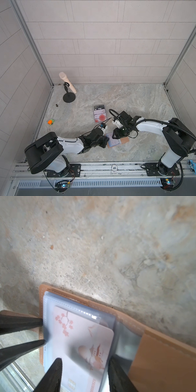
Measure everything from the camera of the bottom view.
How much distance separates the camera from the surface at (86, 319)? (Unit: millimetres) About 92 millimetres from the camera.
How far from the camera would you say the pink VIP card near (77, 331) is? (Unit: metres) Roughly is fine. Roughly 0.10 metres.
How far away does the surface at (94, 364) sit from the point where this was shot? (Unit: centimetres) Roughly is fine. Close to 10 centimetres.
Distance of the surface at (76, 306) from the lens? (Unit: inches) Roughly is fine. 4 inches or so.
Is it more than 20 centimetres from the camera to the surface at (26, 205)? no
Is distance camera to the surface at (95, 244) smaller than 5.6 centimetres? no
